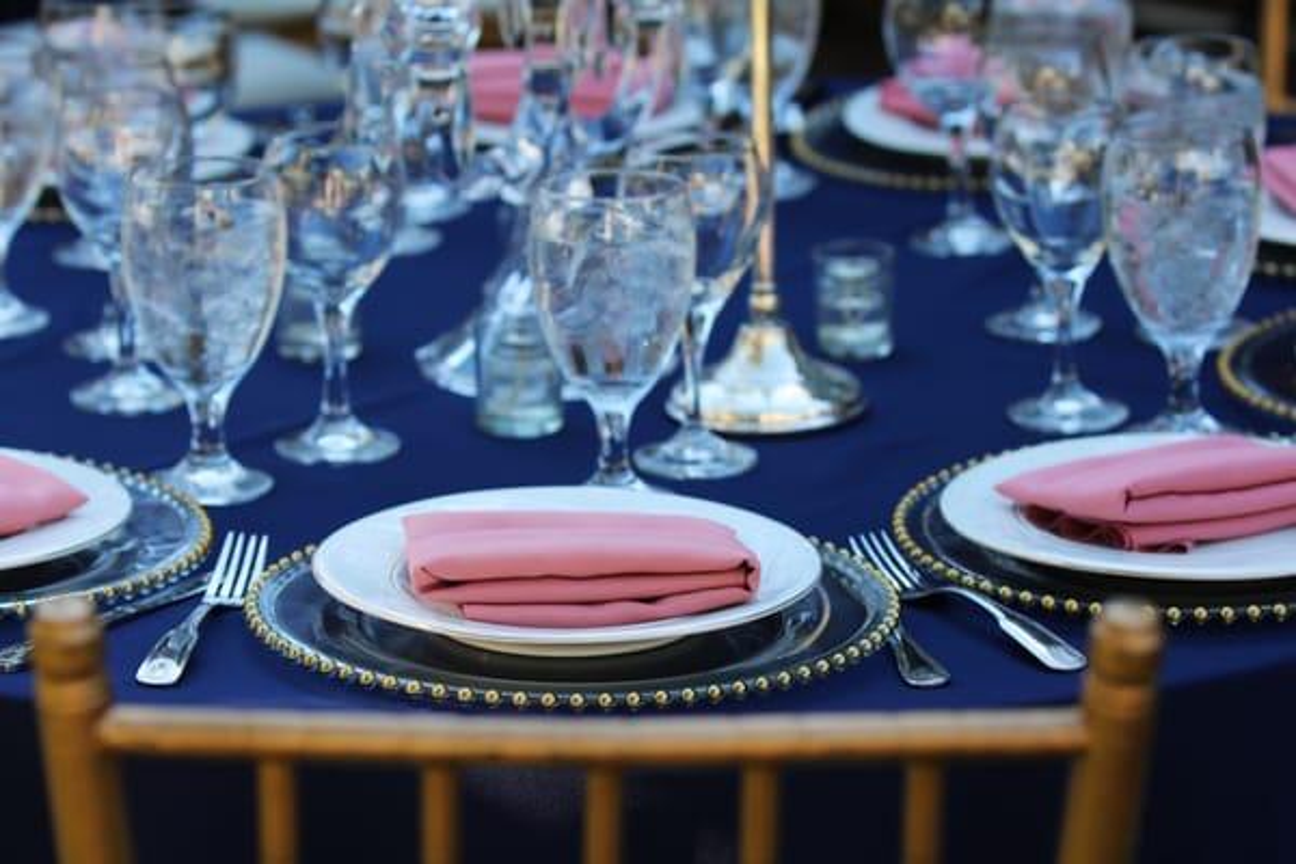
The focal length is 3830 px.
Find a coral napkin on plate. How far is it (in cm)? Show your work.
Location: (577, 567)
Edges: (409, 562), (759, 571)
Size in pixels = √((759 - 409)² + (571 - 562)²) = 350 px
Actual size ≈ 17.3 cm
Depth = focal length × actual size / size in pixels = 3830 × 17.3 / 350 = 189.3 cm
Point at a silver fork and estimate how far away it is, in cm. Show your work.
Location: (999, 612)
Edges: (852, 538), (1083, 666)
Size in pixels = √((1083 - 852)² + (666 - 538)²) = 264 px
Actual size ≈ 13.3 cm
Depth = focal length × actual size / size in pixels = 3830 × 13.3 / 264 = 193.0 cm
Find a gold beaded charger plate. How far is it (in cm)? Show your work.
Location: (575, 681)
Edges: (258, 636), (886, 636)
Size in pixels = 886 - 258 = 628 px
Actual size ≈ 31.0 cm
Depth = focal length × actual size / size in pixels = 3830 × 31.0 / 628 = 189.1 cm
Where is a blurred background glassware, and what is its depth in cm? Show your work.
Location: (713, 281)
Edges: (692, 476), (722, 135)
Size in pixels = √((722 - 692)² + (476 - 135)²) = 342 px
Actual size ≈ 20.3 cm
Depth = focal length × actual size / size in pixels = 3830 × 20.3 / 342 = 227.3 cm
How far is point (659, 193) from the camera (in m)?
2.136
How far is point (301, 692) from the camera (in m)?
1.873
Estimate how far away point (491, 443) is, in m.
2.296
